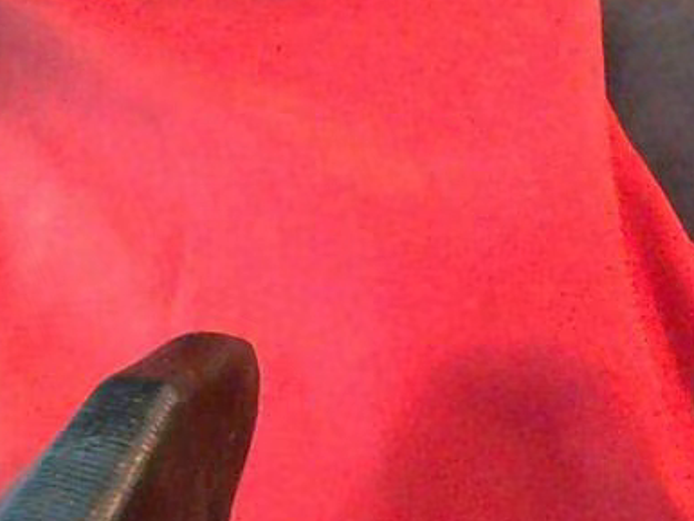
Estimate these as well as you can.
### Would you say the point at [350, 159] sits under 50 centimetres away from the camera? Return a boolean.
true

### Would you say the point at [419, 291] sits under 7 centimetres away from the camera? Return a boolean.
false

### Would you say the point at [428, 40] sits under 60 centimetres away from the camera? Return a boolean.
true

### Would you say the point at [574, 327] sits under 30 centimetres away from the camera? Return a boolean.
true

### Would you say the point at [345, 217] sits under 10 centimetres away from the camera? Return a boolean.
false

### Would you say the point at [534, 193] sits under 30 centimetres away from the camera? Return a boolean.
true

### I need the actual distance from the point at [574, 327] to the point at [345, 217], not the on-screen one. No need to be exact. Say it as you would aloud.
seven centimetres

